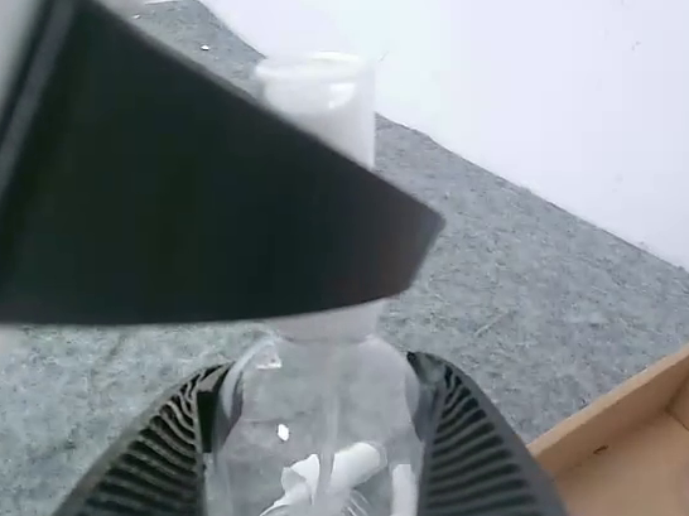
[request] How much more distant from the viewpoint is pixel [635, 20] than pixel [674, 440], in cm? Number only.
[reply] 8.7
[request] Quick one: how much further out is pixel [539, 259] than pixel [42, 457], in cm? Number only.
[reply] 16.2
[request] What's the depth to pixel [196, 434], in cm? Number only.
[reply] 9.8
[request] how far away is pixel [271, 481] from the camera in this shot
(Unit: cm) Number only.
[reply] 10.9
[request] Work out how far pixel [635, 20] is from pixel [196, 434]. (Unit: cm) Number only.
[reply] 40.0
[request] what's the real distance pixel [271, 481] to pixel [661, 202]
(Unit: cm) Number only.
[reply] 39.6
